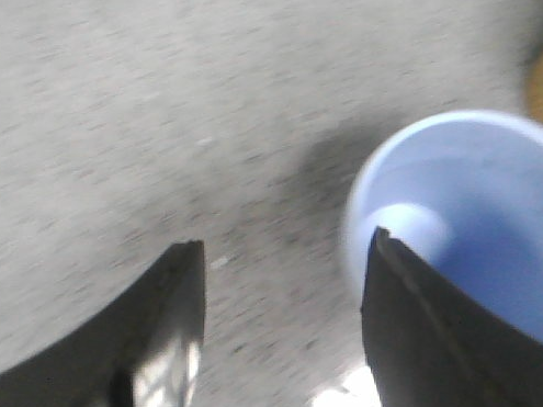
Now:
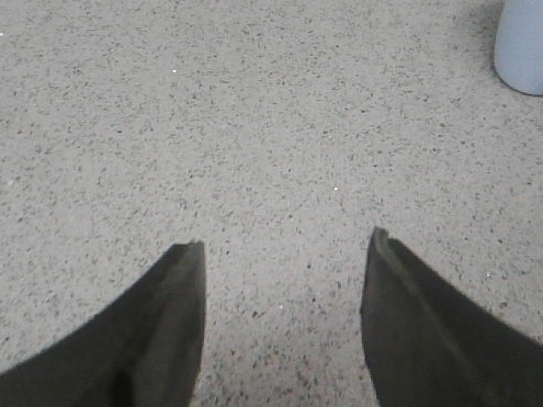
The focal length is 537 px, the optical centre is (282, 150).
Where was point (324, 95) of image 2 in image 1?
hidden
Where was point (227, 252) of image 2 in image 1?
out of view
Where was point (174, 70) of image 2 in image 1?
out of view
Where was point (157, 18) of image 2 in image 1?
out of view
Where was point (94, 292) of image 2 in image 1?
out of view
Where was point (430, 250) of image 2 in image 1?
out of view
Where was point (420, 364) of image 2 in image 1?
on the gripper
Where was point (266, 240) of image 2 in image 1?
out of view
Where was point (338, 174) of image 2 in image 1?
out of view
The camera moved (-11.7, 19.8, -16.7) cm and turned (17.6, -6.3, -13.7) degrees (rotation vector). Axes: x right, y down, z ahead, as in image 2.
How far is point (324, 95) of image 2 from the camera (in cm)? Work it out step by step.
In image 1: hidden, so can't triangulate
Estimated depth ≈ 37.5 cm
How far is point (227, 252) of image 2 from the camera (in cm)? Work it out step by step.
In image 1: out of view, so can't triangulate
Estimated depth ≈ 31.4 cm
